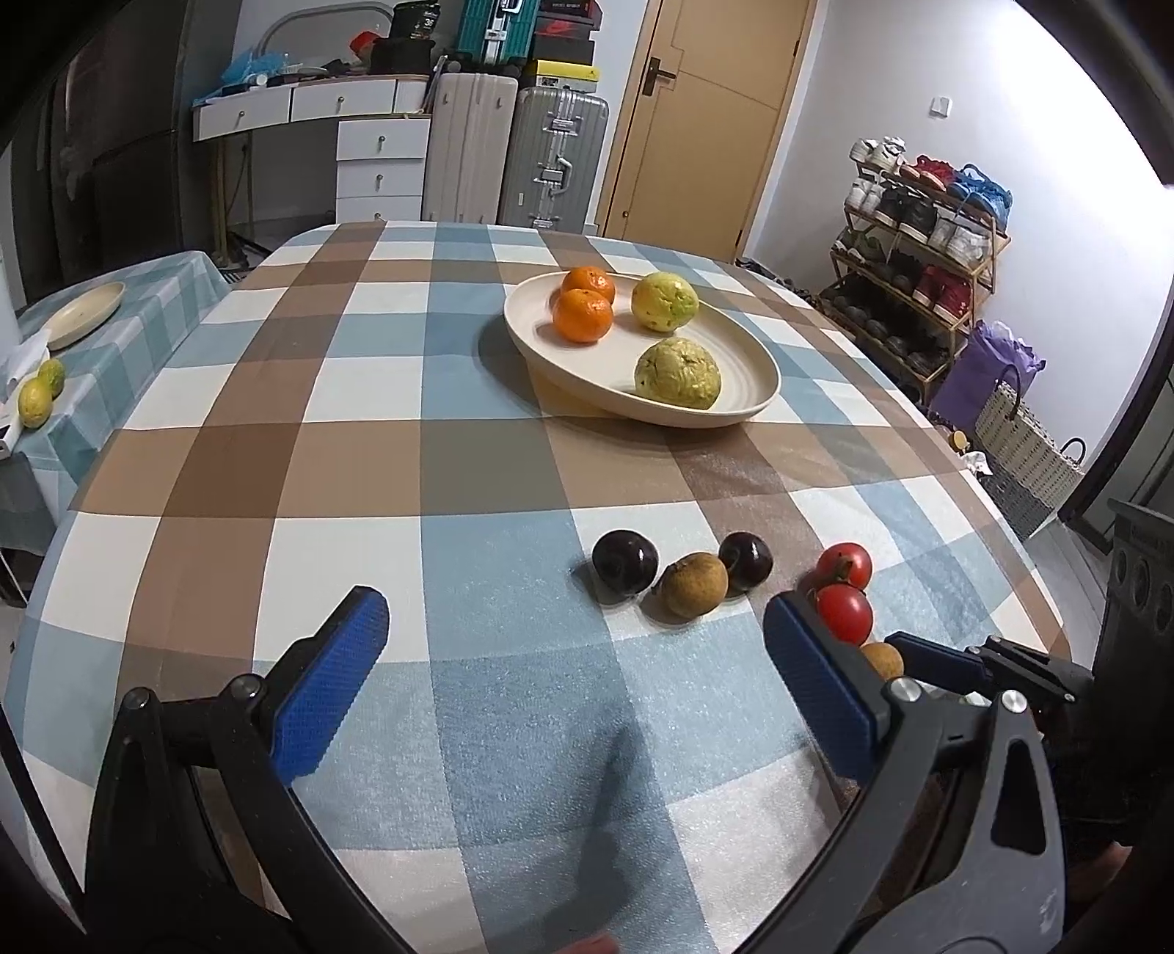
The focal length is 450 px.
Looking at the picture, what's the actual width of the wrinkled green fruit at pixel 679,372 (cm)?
5.5 centimetres

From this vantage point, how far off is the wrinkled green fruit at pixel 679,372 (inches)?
It's roughly 10.8 inches from the lens.

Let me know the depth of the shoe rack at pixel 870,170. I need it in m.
Somewhere near 1.456 metres.

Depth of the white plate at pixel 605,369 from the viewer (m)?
The depth is 0.345 metres.

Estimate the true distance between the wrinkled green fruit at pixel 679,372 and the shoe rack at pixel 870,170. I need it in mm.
It comes to 2222 millimetres.

